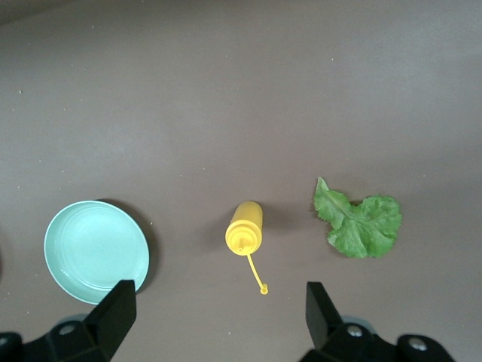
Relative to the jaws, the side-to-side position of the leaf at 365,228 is 22.3 cm right.
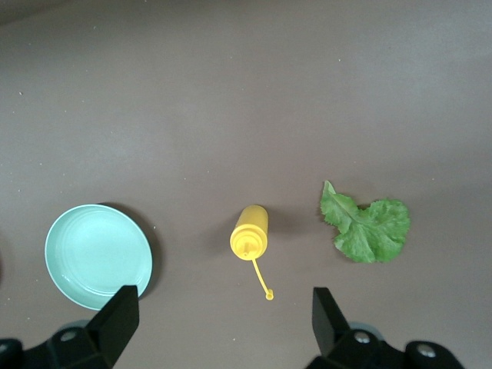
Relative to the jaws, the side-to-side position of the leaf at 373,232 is 22.3 cm right.
